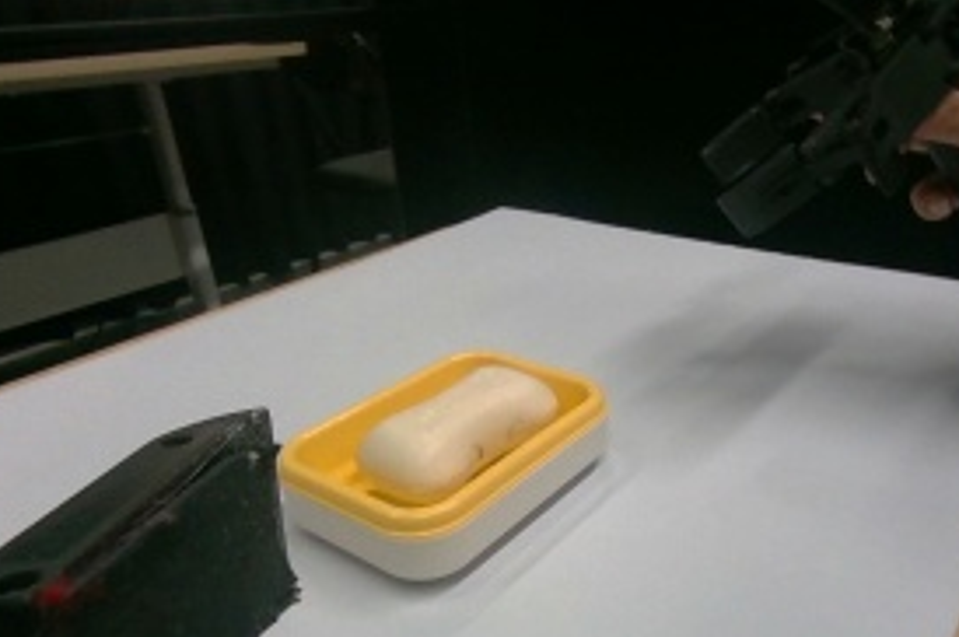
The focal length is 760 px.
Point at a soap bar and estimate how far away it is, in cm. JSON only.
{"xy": [432, 446], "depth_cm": 30.0}
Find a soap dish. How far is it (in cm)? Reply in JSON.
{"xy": [421, 540], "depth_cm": 26.8}
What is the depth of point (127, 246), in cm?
160.1
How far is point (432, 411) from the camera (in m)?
0.32
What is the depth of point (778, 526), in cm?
31.2
